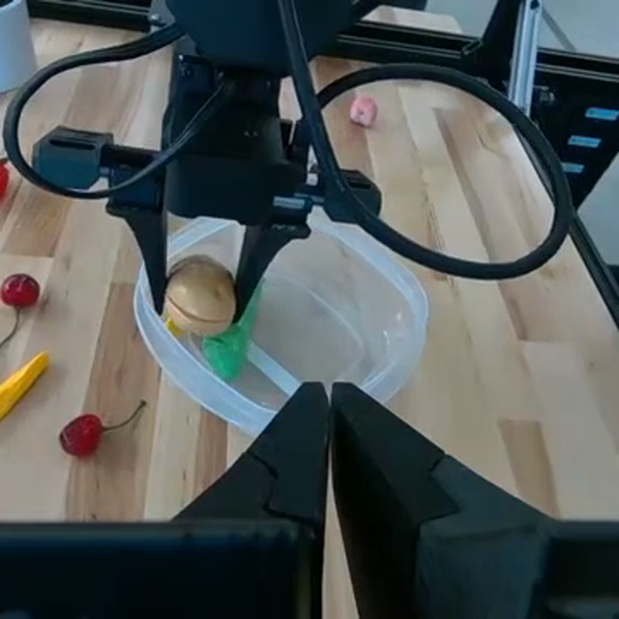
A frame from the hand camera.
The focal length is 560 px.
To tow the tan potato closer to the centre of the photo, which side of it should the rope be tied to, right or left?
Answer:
Right.
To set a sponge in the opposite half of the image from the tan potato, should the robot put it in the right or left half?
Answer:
Right.
